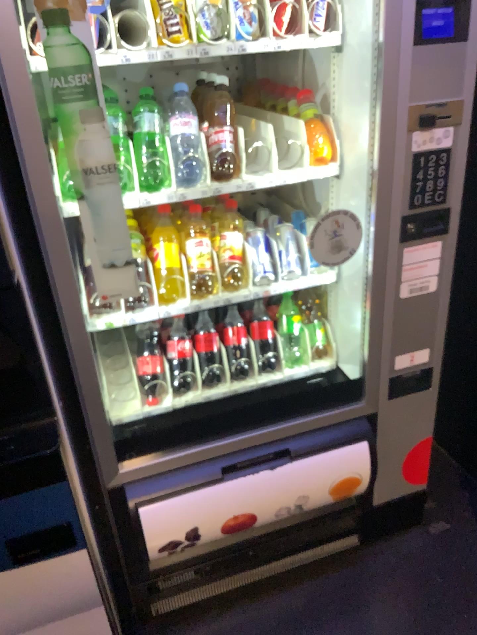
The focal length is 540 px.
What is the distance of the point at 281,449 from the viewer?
1302mm

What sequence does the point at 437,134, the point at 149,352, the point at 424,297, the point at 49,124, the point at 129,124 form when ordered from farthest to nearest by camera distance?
the point at 149,352
the point at 424,297
the point at 129,124
the point at 437,134
the point at 49,124

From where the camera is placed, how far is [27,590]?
1.08 m

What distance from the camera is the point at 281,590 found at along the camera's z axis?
151 centimetres

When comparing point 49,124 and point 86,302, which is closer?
point 49,124

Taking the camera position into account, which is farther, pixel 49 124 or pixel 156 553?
pixel 156 553

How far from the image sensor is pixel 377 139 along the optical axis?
41.3 inches

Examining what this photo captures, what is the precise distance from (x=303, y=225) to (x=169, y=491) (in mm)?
741

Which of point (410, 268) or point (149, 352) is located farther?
point (149, 352)

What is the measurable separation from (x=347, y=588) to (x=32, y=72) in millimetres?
1463

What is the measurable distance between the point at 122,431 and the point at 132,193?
0.54m

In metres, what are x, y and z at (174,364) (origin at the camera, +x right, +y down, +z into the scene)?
(-0.17, 0.15, 1.44)

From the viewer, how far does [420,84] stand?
1075 millimetres

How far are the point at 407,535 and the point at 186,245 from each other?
3.66 ft

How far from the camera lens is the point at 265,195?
5.55 feet

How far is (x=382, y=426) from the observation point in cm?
141

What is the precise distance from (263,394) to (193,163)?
62cm

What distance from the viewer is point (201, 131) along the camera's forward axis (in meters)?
1.19

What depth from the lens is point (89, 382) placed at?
111 cm

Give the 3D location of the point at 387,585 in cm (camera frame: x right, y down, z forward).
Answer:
(42, 76, 149)

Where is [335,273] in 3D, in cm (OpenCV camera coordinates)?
(25, -10, 137)

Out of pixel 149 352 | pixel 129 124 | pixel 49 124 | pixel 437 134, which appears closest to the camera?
pixel 49 124

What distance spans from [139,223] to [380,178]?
0.61m
